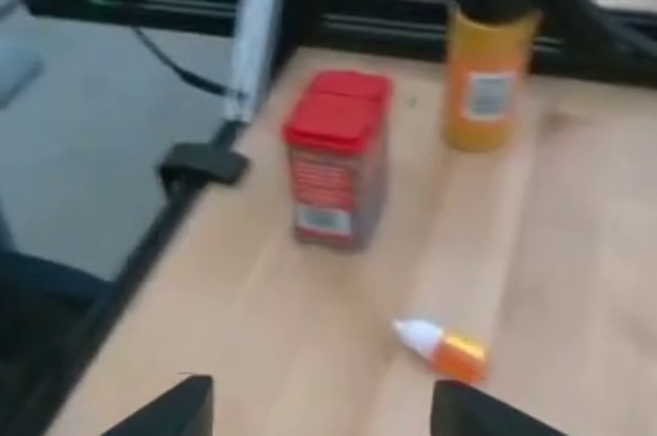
To fix the centring error on the orange-labelled bottle at 495,16, should the camera be rotated right or left? Right
Suppose the picture were reflected as in a mirror. Where would the gripper sit relative to the orange-labelled bottle at 495,16, right or left? Right
